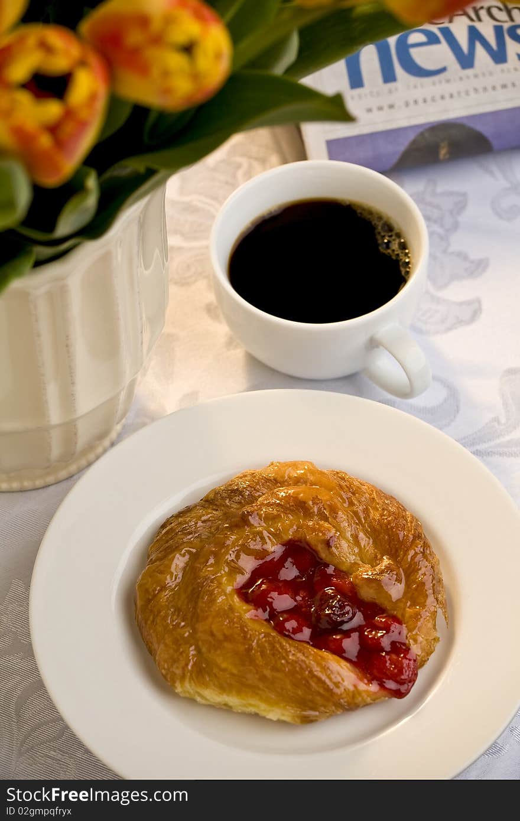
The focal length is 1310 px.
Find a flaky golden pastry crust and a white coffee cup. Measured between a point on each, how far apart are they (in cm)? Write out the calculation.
Flaky golden pastry crust: at (246, 535), depth ~ 49.9 cm
White coffee cup: at (332, 336), depth ~ 54.0 cm
Offset across the image ~ 8.6 cm
Depth offset = 54.0 - 49.9 = 4.1 cm
Straight-line distance = sqrt(offset across the image**2 + depth offset**2) = sqrt(8.6**2 + 4.1**2) = 9.5 cm
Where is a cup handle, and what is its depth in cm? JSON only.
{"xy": [405, 359], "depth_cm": 54.1}
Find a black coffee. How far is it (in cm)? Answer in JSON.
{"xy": [319, 262], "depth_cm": 58.2}
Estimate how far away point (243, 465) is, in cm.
53.2
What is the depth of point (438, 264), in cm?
62.9
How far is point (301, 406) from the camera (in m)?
0.54
